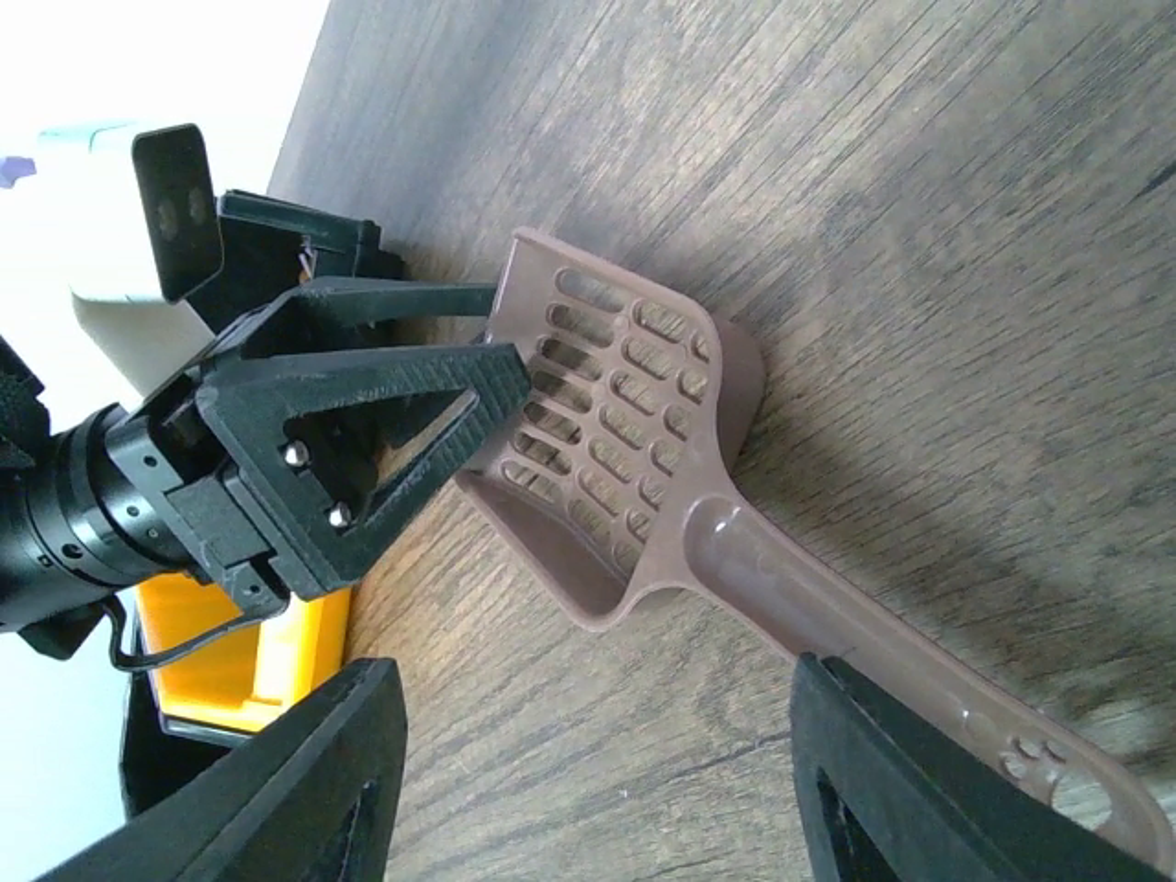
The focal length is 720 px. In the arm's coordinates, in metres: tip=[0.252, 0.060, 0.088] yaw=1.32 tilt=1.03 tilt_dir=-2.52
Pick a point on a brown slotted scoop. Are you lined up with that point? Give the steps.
Brown slotted scoop: at (607, 486)
Spot straight below the gripper: (855, 656)
Gap right in the picture ≈ -0.089 m
Gap up in the picture ≈ 0.038 m
Picture right, in the arm's axes = (cos(yaw), sin(yaw)) = (cos(1.32), sin(1.32)) = (0.248, 0.969)
Picture up, in the arm's axes = (-sin(yaw), cos(yaw)) = (-0.969, 0.248)
Move = gap right · picture right + gap up · picture up = -0.089 · (0.248, 0.969) + 0.038 · (-0.969, 0.248) = (-0.059, -0.077) m
Target = tip + move = (0.252, 0.060) + (-0.059, -0.077) = (0.193, -0.017) m
Length of the move = √((-0.059)² + (-0.077)²) = 0.097 m
Lined up (within 0.02 m)? 0.097 ≥ 0.02, so no
